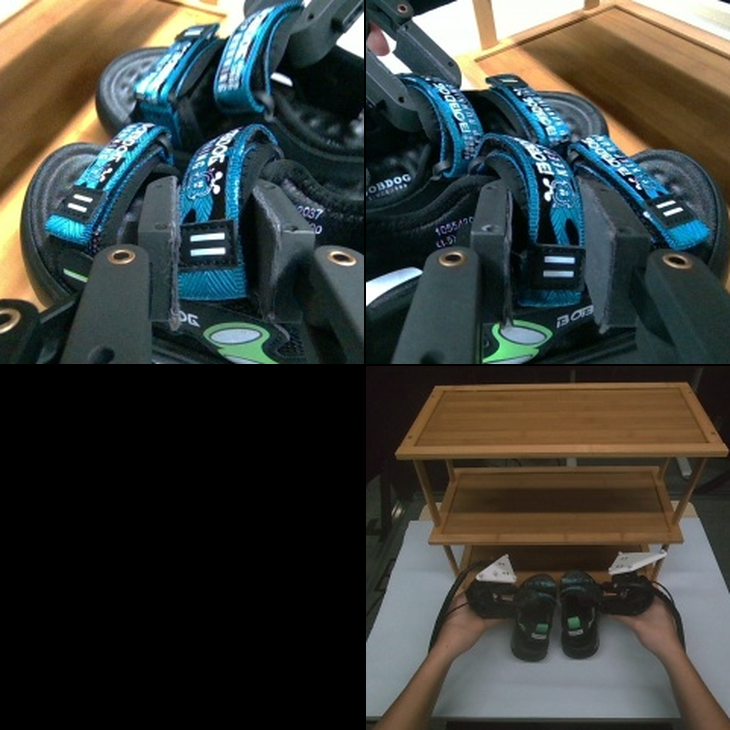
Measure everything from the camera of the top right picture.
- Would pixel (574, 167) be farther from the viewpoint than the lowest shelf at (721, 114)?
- No
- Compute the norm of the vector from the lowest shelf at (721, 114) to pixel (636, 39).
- Approx. 13.3 centimeters
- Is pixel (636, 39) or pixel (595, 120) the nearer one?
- Pixel (595, 120)
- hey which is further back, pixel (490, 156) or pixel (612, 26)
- Pixel (612, 26)
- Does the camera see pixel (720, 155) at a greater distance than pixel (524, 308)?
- Yes
